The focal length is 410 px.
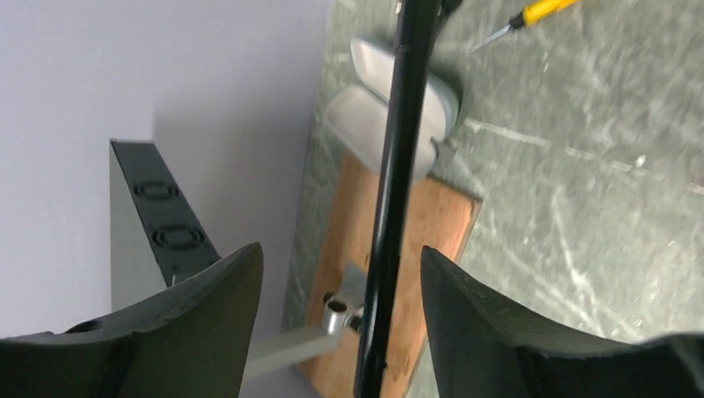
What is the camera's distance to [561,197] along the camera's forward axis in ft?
1.274

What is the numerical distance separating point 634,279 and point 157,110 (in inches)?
21.39

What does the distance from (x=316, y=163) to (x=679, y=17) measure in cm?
47.6

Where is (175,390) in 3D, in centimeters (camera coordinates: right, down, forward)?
(-3.4, 3.7, 7.8)

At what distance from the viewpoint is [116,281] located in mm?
474

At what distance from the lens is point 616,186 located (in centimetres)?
35.3

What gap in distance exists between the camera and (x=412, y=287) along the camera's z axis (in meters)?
0.521

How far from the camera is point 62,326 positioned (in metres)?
0.520

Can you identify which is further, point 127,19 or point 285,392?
point 285,392

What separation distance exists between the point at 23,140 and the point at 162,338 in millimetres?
476

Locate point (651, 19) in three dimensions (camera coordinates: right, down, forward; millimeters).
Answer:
(244, -146, 324)

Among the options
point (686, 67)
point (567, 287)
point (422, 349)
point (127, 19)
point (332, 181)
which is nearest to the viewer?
point (686, 67)

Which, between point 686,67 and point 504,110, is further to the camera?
point 504,110

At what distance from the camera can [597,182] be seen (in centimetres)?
36.5

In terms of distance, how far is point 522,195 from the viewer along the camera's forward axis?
417 mm

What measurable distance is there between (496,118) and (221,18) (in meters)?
0.356

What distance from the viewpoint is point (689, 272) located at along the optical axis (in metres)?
0.321

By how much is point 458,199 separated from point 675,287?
8.30 inches

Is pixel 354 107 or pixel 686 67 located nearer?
pixel 686 67

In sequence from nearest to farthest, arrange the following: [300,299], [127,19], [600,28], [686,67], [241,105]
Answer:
[686,67], [600,28], [127,19], [241,105], [300,299]

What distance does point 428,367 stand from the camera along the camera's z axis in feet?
1.736

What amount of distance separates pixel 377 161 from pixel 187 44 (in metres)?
0.272

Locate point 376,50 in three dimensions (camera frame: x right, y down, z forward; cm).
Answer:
(2.9, -17.4, 47.6)
